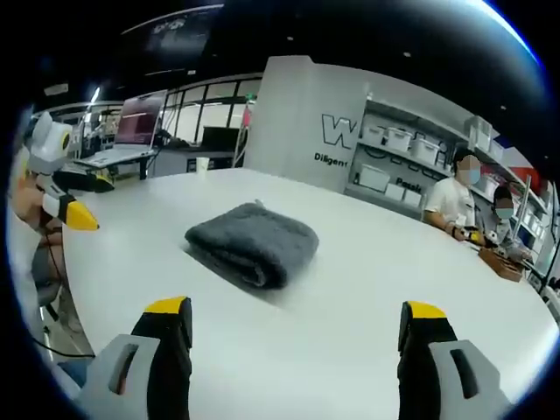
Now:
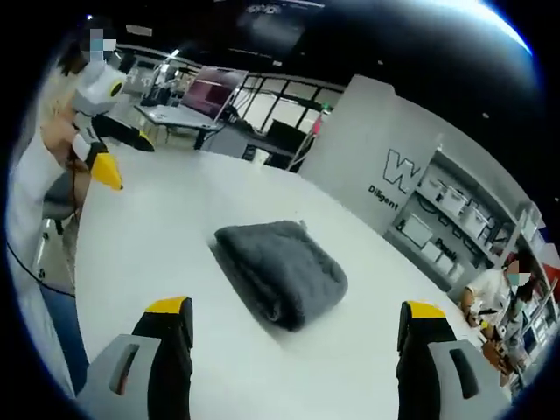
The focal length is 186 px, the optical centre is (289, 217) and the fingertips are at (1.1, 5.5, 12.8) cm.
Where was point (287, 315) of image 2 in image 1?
[271, 276]
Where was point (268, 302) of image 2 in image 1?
[250, 272]
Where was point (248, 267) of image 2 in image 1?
[222, 250]
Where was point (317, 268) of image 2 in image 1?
[283, 231]
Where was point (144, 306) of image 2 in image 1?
[144, 308]
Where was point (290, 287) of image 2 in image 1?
[262, 249]
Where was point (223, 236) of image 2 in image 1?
[192, 235]
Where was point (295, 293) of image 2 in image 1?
[268, 252]
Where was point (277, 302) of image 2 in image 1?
[257, 268]
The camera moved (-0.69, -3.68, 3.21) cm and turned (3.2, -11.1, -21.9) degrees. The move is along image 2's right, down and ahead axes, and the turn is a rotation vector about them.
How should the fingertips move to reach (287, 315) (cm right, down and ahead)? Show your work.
Same point in image 1: (271, 276)
Lens distortion: too large to triangulate
Estimated depth ≈ 20.2 cm
Right of the camera ≈ -0.3 cm
Down from the camera ≈ 11.8 cm
Offset = (right, down, depth) - fingertips = (-0.3, 11.8, 20.2) - (1.1, 5.5, 12.8) = (-1.4, 6.3, 7.4) cm
Between the fingers? no
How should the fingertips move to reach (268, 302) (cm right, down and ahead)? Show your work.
Same point in image 1: (250, 272)
Lens distortion: too large to triangulate
Estimated depth ≈ 21.3 cm
Right of the camera ≈ -2.7 cm
Down from the camera ≈ 10.5 cm
Offset = (right, down, depth) - fingertips = (-2.7, 10.5, 21.3) - (1.1, 5.5, 12.8) = (-3.8, 5.0, 8.5) cm
Between the fingers? no
